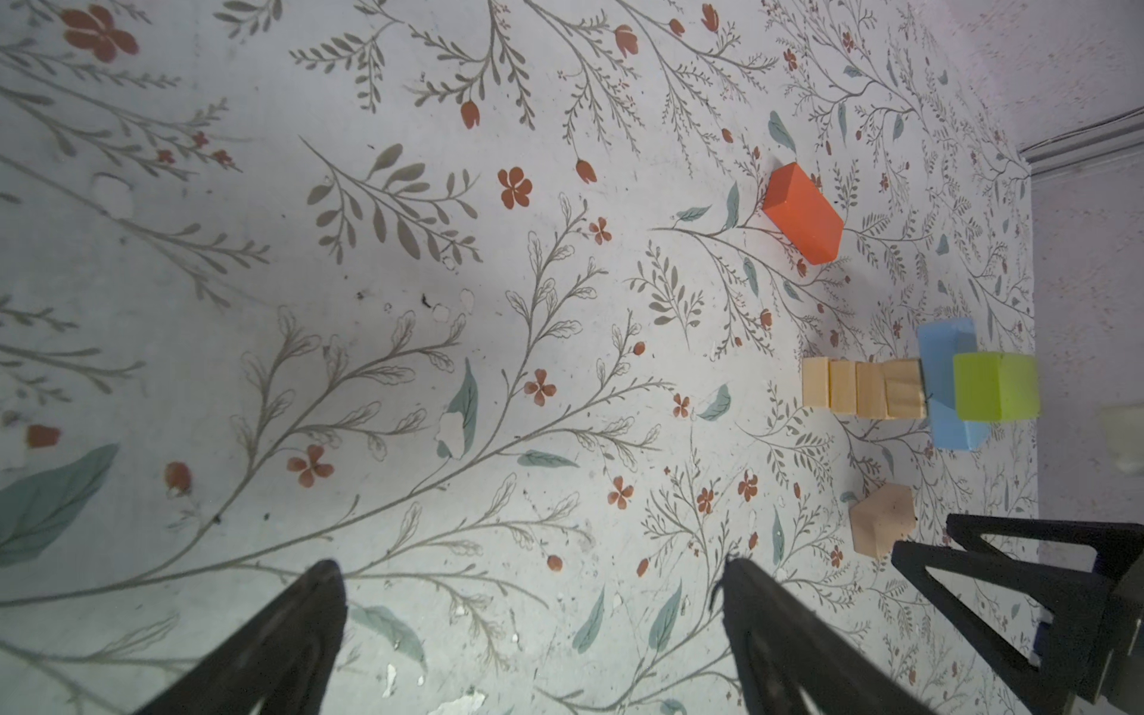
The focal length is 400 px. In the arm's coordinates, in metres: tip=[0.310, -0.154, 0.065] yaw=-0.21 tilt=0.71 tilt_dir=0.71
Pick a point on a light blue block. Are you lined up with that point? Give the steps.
Light blue block: at (947, 338)
Going straight down, the gripper lands at: (457, 511)
Gap right in the picture ≈ 0.230 m
Gap up in the picture ≈ 0.064 m
Picture right, in the arm's axes = (cos(yaw), sin(yaw)) = (cos(-0.21), sin(-0.21)) = (0.978, -0.208)
Picture up, in the arm's axes = (-sin(yaw), cos(yaw)) = (0.208, 0.978)
Move = gap right × picture right + gap up × picture up = 0.230 × (0.978, -0.208) + 0.064 × (0.208, 0.978) = (0.238, 0.015) m
New position = tip + move = (0.310, -0.154) + (0.238, 0.015) = (0.548, -0.139) m
Distance to move = √(0.238² + 0.015²) = 0.238 m
Lined up (within 0.02 m)? 0.238 ≥ 0.02, so no
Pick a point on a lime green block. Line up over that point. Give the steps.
Lime green block: at (995, 378)
Going straight down, the gripper lands at: (457, 511)
Gap right in the picture ≈ 0.219 m
Gap up in the picture ≈ 0.045 m
Picture right, in the arm's axes = (cos(yaw), sin(yaw)) = (cos(-0.21), sin(-0.21)) = (0.978, -0.208)
Picture up, in the arm's axes = (-sin(yaw), cos(yaw)) = (0.208, 0.978)
Move = gap right × picture right + gap up × picture up = 0.219 × (0.978, -0.208) + 0.045 × (0.208, 0.978) = (0.224, -0.002) m
New position = tip + move = (0.310, -0.154) + (0.224, -0.002) = (0.534, -0.156) m
Distance to move = √(0.224² + (-0.002)²) = 0.224 m
Lined up before the move (within 0.02 m)? 0.224 ≥ 0.02, so no
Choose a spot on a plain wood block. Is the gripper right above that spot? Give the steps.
Plain wood block: at (816, 366)
Going straight down, the gripper lands at: (457, 511)
Gap right in the picture ≈ 0.230 m
Gap up in the picture ≈ 0.054 m
Picture right, in the arm's axes = (cos(yaw), sin(yaw)) = (cos(-0.21), sin(-0.21)) = (0.978, -0.208)
Picture up, in the arm's axes = (-sin(yaw), cos(yaw)) = (0.208, 0.978)
Move = gap right × picture right + gap up × picture up = 0.230 × (0.978, -0.208) + 0.054 × (0.208, 0.978) = (0.236, 0.005) m
New position = tip + move = (0.310, -0.154) + (0.236, 0.005) = (0.546, -0.149) m
Distance to move = √(0.236² + 0.005²) = 0.236 m
Lined up (within 0.02 m)? 0.236 ≥ 0.02, so no
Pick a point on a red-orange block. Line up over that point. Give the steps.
Red-orange block: at (796, 204)
Going straight down, the gripper lands at: (457, 511)
Gap right in the picture ≈ 0.204 m
Gap up in the picture ≈ 0.145 m
Picture right, in the arm's axes = (cos(yaw), sin(yaw)) = (cos(-0.21), sin(-0.21)) = (0.978, -0.208)
Picture up, in the arm's axes = (-sin(yaw), cos(yaw)) = (0.208, 0.978)
Move = gap right × picture right + gap up × picture up = 0.204 × (0.978, -0.208) + 0.145 × (0.208, 0.978) = (0.230, 0.099) m
New position = tip + move = (0.310, -0.154) + (0.230, 0.099) = (0.540, -0.055) m
Distance to move = √(0.230² + 0.099²) = 0.250 m
Lined up before the move (within 0.02 m)? 0.250 ≥ 0.02, so no
